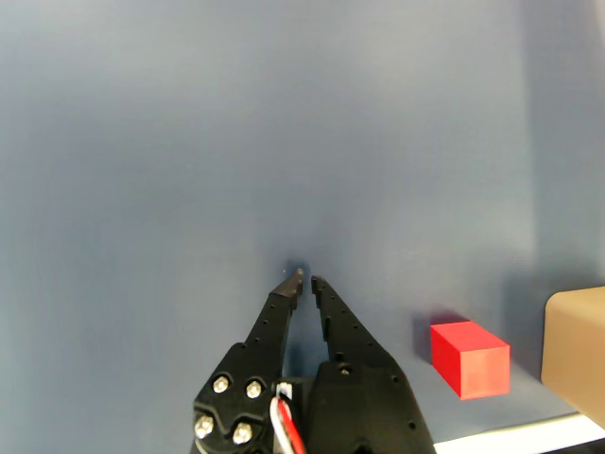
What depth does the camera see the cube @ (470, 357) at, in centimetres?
12.9 cm
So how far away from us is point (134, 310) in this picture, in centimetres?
15.9 cm
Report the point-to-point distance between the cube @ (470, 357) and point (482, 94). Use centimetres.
16.3 cm
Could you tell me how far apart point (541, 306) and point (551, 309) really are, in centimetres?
0.5 cm
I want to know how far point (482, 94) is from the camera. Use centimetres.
15.0 cm
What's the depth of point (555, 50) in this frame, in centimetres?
14.8 cm
